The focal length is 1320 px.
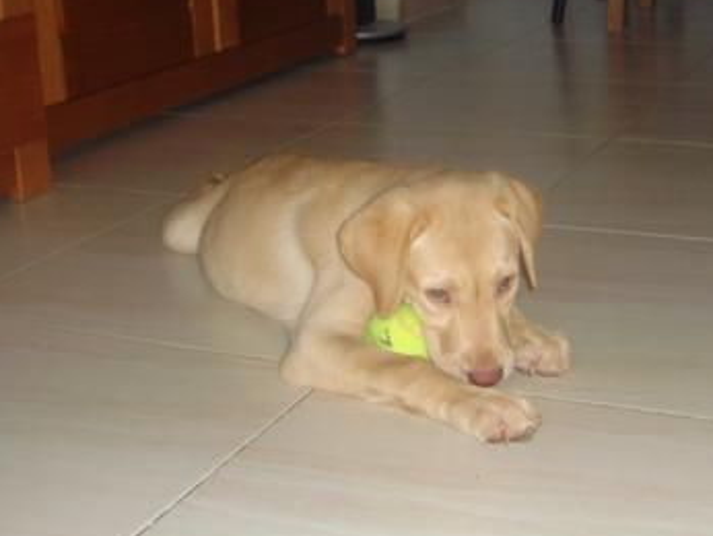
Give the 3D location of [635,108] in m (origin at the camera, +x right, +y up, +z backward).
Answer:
(0.63, 0.36, -2.93)

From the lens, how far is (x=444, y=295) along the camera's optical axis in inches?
54.9

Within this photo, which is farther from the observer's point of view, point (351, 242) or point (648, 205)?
point (648, 205)

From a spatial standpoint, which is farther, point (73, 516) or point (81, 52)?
point (81, 52)

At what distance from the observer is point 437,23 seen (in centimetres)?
421

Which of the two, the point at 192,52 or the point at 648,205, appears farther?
the point at 192,52

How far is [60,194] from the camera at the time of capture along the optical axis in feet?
7.95

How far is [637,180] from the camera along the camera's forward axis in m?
2.37

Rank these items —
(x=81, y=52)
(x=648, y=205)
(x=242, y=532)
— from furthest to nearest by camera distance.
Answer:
1. (x=81, y=52)
2. (x=648, y=205)
3. (x=242, y=532)

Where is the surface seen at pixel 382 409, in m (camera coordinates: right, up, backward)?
(0.03, -0.16, -1.49)

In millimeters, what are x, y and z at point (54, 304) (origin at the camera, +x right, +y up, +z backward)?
(-421, -50, -1877)

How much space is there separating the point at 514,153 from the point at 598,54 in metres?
1.15

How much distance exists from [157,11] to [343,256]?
61.5 inches

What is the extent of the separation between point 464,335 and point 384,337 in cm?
18

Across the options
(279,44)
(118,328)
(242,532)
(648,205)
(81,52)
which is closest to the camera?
(242,532)

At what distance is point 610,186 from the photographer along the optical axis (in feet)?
7.64

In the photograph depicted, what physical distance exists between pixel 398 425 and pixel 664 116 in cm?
161

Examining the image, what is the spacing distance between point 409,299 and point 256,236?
1.22 feet

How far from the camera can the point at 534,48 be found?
12.2 feet

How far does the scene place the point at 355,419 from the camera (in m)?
1.47

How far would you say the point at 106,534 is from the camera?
4.12 ft

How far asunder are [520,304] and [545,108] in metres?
1.26

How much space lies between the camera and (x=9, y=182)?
7.70ft
